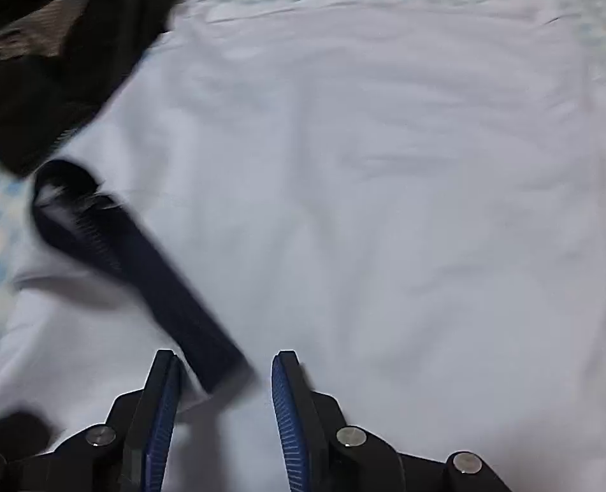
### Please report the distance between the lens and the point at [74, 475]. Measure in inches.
Depth: 2.2 in.

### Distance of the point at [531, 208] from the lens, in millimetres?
That's 161 mm.

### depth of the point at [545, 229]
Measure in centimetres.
Estimated at 15.3 cm.

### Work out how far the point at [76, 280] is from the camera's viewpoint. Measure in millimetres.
Depth: 134 mm.

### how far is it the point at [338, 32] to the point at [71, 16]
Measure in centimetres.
I get 24.4 cm.

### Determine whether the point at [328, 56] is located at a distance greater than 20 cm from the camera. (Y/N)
Y

